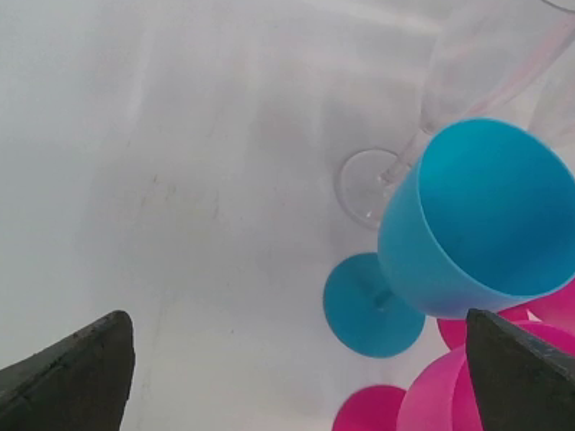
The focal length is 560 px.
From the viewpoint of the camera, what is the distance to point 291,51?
0.463m

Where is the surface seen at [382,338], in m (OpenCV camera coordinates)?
(0.065, 0.083, 0.375)

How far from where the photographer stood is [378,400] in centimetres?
35.5

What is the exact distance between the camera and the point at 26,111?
15.40 inches

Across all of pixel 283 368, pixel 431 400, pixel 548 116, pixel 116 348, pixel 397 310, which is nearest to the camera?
pixel 116 348

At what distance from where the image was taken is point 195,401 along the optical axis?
33.4 centimetres

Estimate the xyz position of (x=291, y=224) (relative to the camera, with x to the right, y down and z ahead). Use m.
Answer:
(0.003, 0.007, 0.397)

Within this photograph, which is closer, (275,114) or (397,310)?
(397,310)

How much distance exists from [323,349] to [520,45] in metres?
0.215

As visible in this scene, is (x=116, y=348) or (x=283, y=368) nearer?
(x=116, y=348)

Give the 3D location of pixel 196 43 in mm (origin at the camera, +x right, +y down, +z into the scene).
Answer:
(-70, -132, 445)

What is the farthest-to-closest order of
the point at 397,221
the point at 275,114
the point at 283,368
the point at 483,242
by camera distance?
the point at 275,114
the point at 283,368
the point at 483,242
the point at 397,221

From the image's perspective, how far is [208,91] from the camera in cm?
42.9

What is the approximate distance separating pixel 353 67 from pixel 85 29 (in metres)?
0.209

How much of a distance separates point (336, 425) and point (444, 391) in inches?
6.27

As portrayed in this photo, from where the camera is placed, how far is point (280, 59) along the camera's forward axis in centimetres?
45.7

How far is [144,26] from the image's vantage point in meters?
0.442

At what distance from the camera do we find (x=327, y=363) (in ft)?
1.180

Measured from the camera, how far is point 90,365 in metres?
0.118

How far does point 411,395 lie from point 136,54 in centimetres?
32.4

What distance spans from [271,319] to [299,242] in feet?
0.192

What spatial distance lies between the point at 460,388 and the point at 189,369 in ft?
0.599

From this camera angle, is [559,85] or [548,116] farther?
[548,116]
